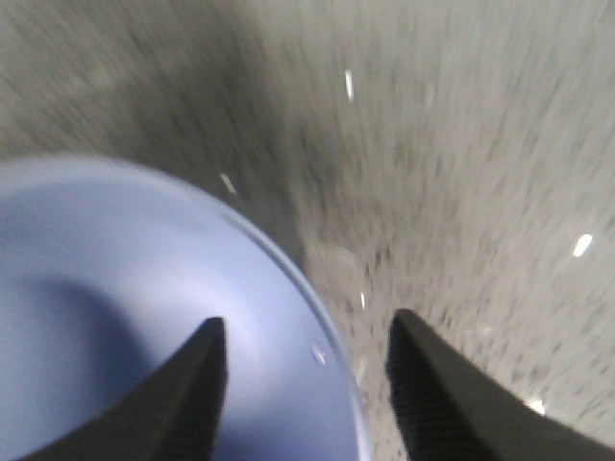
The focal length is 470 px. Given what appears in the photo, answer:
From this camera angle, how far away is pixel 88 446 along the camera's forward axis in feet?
0.212

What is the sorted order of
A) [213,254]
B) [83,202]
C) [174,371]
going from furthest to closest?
[213,254]
[83,202]
[174,371]

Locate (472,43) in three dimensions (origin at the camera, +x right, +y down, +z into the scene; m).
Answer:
(0.063, -0.070, 0.187)

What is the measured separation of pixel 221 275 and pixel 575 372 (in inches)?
5.56

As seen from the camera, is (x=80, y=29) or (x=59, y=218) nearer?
(x=59, y=218)

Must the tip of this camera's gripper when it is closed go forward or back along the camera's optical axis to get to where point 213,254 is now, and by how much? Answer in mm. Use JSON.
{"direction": "forward", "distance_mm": 60}

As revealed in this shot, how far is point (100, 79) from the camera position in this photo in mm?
206

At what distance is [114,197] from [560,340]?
17.0 cm

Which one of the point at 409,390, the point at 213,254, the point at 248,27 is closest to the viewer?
the point at 409,390

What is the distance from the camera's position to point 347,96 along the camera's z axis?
19.3 centimetres

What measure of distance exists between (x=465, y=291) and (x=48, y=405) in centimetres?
16.6

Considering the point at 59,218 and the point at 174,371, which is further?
the point at 59,218

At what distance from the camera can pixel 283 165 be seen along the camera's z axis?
19.6 cm

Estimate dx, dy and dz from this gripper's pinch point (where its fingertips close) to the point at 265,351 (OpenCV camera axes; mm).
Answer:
(-19, 22, 74)

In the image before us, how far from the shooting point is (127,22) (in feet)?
0.667

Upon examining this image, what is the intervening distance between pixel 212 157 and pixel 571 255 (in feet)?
0.488

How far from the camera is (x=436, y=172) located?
189 mm

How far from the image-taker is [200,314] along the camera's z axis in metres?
0.189

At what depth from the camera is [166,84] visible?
202mm

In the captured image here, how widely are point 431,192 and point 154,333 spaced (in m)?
0.123

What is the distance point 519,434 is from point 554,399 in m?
0.138

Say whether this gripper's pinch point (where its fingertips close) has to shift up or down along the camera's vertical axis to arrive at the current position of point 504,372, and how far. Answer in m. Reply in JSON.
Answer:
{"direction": "down", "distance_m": 0.027}

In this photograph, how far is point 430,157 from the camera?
0.620 ft

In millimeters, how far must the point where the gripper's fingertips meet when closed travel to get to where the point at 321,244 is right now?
80

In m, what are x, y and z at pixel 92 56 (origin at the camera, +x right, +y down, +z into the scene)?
(-0.095, -0.071, 0.206)

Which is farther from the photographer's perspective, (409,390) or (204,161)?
(204,161)

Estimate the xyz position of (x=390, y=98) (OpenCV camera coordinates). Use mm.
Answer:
(32, -49, 191)
